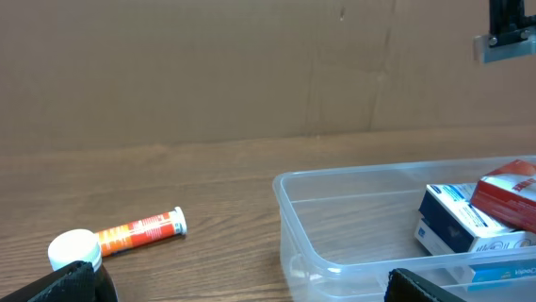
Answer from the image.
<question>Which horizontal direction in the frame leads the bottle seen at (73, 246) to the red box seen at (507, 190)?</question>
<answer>Right.</answer>
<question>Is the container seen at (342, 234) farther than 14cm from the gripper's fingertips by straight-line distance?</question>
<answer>Yes.</answer>
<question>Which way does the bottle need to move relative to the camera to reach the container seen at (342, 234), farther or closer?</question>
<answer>Farther.</answer>
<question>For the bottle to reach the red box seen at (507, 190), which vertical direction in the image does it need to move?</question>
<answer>Up.</answer>
